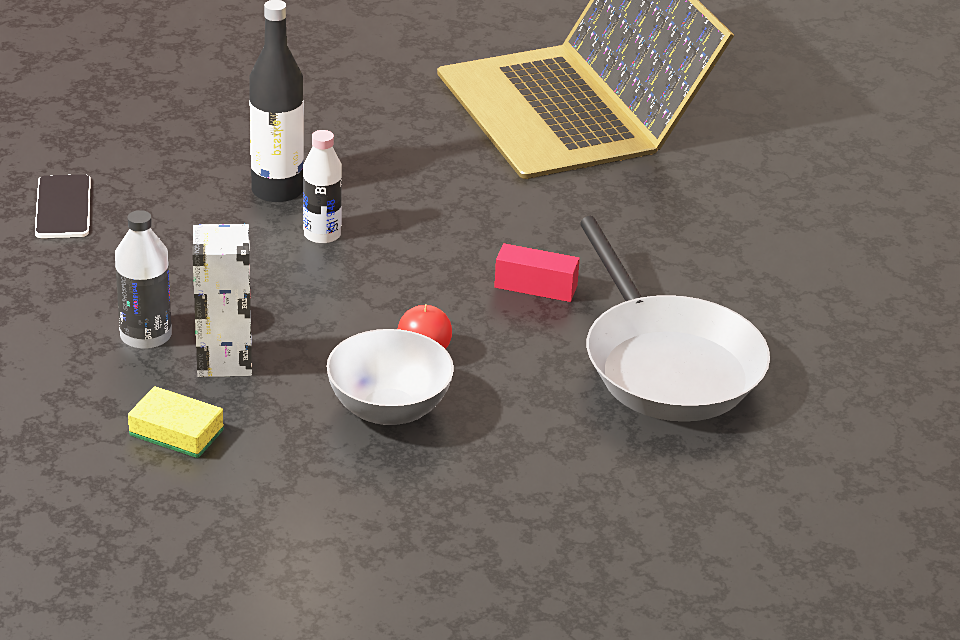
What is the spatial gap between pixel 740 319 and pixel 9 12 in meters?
1.404

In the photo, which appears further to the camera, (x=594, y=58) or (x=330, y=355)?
(x=594, y=58)

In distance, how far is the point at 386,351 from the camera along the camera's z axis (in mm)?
2895

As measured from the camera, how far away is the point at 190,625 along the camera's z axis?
2523mm

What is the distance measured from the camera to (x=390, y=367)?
2.896 metres

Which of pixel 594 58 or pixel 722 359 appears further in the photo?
pixel 594 58

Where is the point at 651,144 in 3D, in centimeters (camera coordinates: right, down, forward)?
(26.0, -26.7, 338.5)

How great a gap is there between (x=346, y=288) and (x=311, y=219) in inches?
5.15

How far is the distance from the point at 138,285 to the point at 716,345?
2.528 ft

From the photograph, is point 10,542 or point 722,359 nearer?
point 10,542

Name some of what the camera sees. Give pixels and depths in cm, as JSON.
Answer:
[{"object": "box", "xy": [222, 299], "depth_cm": 282.3}, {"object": "sponge", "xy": [175, 422], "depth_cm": 276.0}]

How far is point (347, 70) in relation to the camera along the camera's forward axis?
11.649ft

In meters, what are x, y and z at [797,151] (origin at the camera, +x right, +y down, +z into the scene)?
(0.486, -0.258, 3.410)

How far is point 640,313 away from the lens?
9.844 feet

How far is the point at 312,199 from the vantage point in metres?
3.115

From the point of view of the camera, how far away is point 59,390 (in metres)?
2.858

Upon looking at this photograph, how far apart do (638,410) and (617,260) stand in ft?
0.880

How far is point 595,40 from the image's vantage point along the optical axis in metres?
3.560
